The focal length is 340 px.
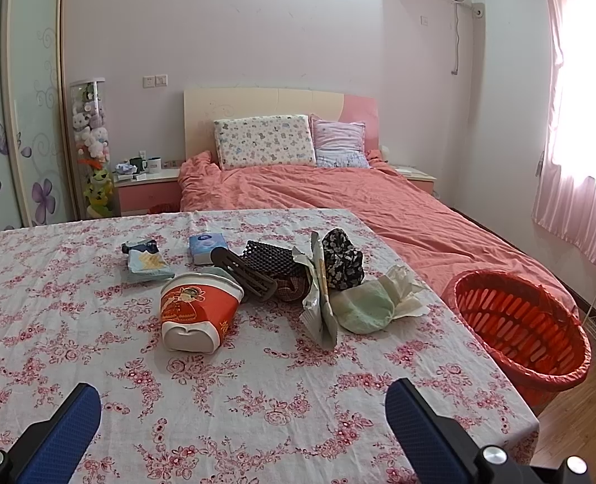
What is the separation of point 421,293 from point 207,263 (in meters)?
0.306

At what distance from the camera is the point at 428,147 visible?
10.010 ft

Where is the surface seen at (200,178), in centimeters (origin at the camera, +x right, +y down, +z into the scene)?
(-53.5, -36.6, 186.3)

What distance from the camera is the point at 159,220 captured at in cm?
63.3

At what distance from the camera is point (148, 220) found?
24.81 inches

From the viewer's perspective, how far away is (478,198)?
3.038 m

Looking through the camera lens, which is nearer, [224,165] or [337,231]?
[337,231]

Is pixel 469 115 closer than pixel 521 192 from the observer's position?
No

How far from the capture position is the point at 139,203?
206.5cm

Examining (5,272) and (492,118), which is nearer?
(5,272)

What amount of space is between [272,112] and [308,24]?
81.7cm

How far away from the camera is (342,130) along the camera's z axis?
8.294 ft

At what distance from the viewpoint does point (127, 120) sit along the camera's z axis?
2.170m

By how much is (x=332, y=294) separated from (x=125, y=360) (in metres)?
0.242

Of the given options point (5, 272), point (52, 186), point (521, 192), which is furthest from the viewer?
point (521, 192)

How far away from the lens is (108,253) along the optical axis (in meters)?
0.489

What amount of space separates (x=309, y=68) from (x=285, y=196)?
1340mm

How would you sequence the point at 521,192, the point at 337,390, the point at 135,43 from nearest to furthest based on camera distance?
the point at 337,390
the point at 135,43
the point at 521,192

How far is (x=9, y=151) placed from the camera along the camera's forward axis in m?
1.242

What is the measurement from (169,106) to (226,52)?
1.910ft

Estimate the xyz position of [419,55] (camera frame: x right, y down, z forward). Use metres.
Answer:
(1.144, -1.700, 2.655)

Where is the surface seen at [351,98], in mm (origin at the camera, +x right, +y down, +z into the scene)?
(458, -1151, 2583)

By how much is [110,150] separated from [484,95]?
10.921ft
